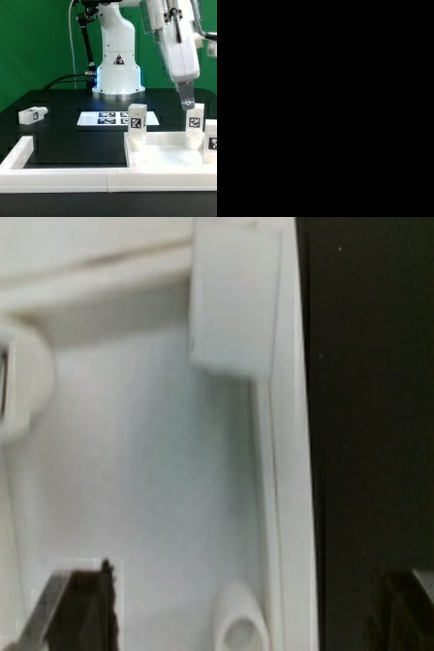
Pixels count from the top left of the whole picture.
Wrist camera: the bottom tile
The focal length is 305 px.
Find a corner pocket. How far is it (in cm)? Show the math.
Position in the image: (237, 620)
Opposite edges: (213, 616), (262, 616)
Size in pixels = 262 - 213 = 49 px
Physical size ~ 3.1 cm
Distance from the camera = focal length * physical size / size in pixels = 305 * 3.1 / 49 = 19.3 cm
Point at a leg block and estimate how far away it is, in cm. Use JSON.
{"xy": [243, 295], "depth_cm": 11.0}
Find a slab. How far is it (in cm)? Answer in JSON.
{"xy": [136, 469], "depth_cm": 19.4}
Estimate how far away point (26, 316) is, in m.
0.172
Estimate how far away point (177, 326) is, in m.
0.190
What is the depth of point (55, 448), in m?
0.189
